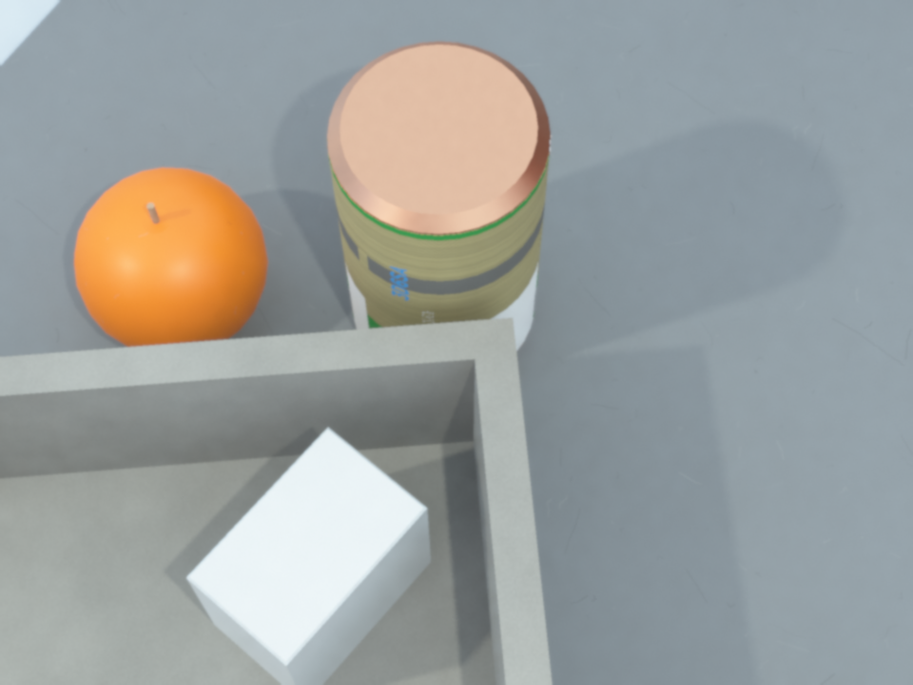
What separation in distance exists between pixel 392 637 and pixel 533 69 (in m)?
0.230

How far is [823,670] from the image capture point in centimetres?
51.4

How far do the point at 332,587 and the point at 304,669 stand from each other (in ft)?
0.103

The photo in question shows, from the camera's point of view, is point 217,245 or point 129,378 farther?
point 217,245

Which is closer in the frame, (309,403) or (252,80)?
(309,403)

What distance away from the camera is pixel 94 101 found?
60.5 cm

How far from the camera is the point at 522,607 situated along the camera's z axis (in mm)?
447

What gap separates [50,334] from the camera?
565mm

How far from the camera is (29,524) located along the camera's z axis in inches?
20.96

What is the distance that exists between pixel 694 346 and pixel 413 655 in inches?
5.91

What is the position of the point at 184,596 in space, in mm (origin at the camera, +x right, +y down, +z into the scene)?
(-91, 85, 522)

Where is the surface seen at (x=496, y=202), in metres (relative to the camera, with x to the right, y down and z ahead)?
(0.012, -0.040, 0.448)

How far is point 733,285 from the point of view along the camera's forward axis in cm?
57.1

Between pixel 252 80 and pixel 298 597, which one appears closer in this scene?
pixel 298 597

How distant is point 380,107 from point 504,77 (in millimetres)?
38

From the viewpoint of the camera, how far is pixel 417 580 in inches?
20.62

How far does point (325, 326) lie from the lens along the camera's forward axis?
0.565 m
